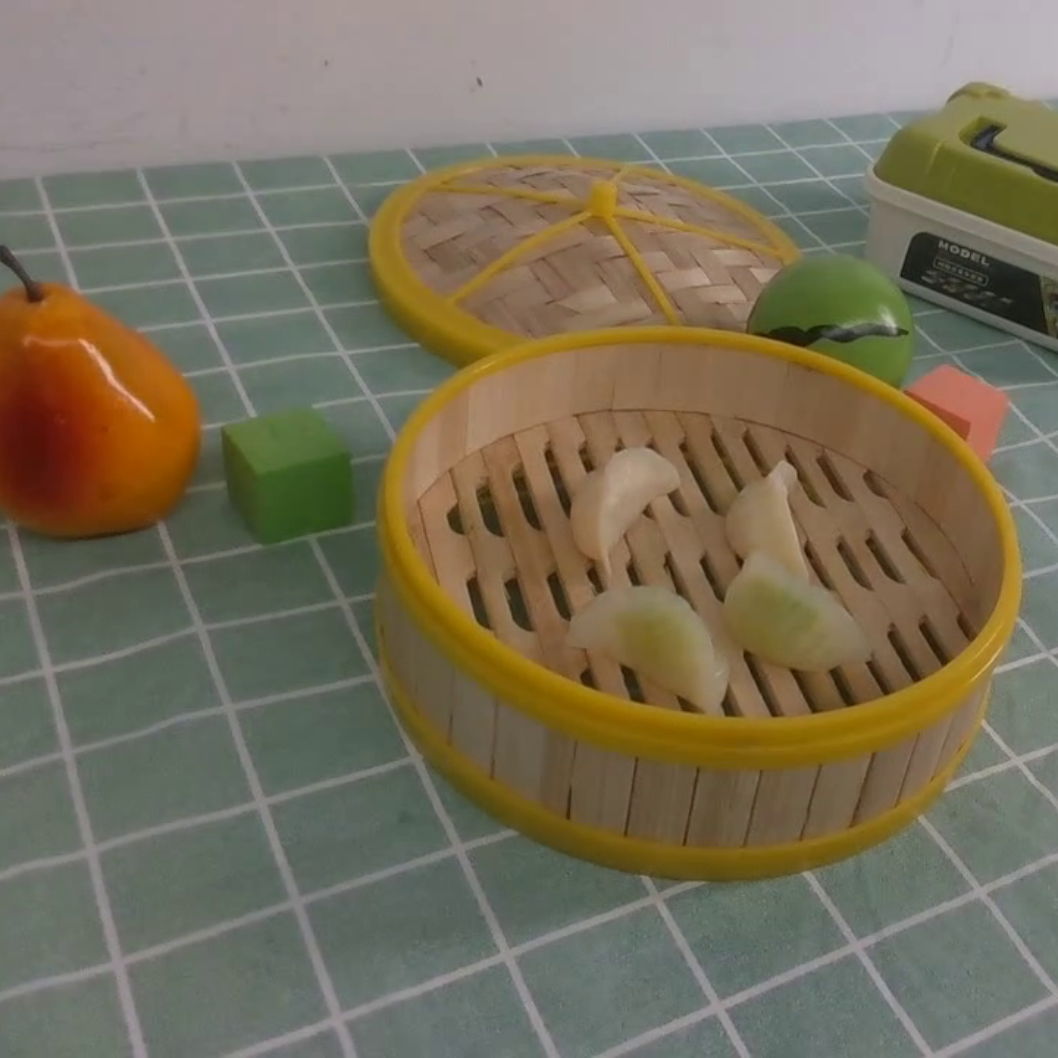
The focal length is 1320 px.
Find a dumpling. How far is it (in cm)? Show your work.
Position in the image: (644, 626)
Opposite edges: (590, 603), (730, 673)
Span in pixels = sqrt((730 - 590)**2 + (673 - 603)**2) = 157 px
Actual span ~ 5.1 cm
Distance from the camera = focal length * actual span / span in pixels = 1320 * 5.1 / 157 = 42.9 cm
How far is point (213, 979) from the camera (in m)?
0.367
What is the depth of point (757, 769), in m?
0.382
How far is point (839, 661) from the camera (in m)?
0.463
